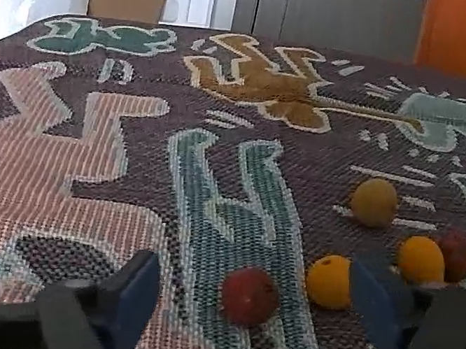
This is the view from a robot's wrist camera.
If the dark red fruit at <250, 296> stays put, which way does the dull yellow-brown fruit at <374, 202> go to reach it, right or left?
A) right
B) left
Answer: B
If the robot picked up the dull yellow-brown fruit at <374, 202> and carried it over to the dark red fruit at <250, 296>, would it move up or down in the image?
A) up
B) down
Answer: B
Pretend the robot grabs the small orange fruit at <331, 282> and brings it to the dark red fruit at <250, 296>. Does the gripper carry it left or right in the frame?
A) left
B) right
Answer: A
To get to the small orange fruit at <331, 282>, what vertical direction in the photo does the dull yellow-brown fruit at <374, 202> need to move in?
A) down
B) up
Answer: A
